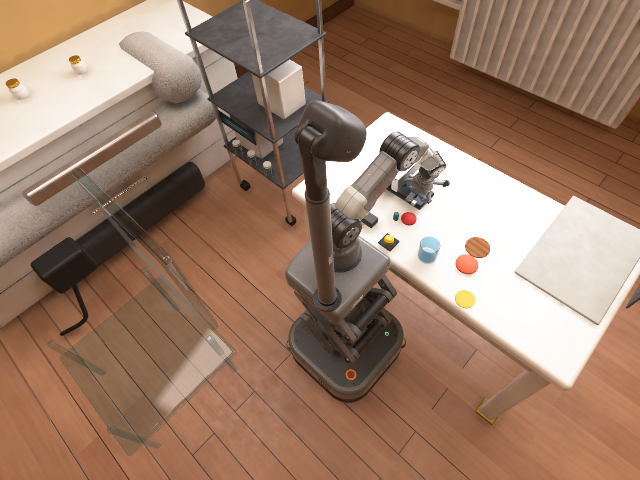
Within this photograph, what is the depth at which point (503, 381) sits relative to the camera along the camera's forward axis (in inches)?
79.45

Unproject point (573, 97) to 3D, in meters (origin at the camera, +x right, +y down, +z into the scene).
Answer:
(1.630, -0.916, 2.657)

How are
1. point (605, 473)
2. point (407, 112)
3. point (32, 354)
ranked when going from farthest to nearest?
point (407, 112)
point (32, 354)
point (605, 473)

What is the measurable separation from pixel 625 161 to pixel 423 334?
1880mm

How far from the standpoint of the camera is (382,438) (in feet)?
6.27

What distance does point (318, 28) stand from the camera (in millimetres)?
1799

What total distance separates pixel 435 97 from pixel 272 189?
1491 mm

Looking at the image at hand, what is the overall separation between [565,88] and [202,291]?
263.6cm

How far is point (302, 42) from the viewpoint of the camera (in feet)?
5.87

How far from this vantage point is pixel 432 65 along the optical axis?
3.41 metres

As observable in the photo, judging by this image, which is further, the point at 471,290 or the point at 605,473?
the point at 605,473

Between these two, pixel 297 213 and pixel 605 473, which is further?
pixel 297 213

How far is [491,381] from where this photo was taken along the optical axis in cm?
202.1

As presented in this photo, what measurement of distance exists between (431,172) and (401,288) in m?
1.06

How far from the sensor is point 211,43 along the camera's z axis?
1.82 m

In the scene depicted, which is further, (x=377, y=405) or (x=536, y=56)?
(x=536, y=56)

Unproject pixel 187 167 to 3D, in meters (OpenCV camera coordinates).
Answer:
(-0.844, -0.462, 2.631)

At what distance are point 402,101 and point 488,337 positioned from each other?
228.2cm

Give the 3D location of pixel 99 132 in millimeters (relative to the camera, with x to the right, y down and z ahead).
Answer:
(-1124, -548, 2106)

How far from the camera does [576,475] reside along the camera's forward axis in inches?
70.40

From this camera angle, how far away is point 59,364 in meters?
2.19

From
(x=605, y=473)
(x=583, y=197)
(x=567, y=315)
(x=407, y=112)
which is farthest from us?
(x=407, y=112)

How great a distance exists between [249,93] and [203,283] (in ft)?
3.60
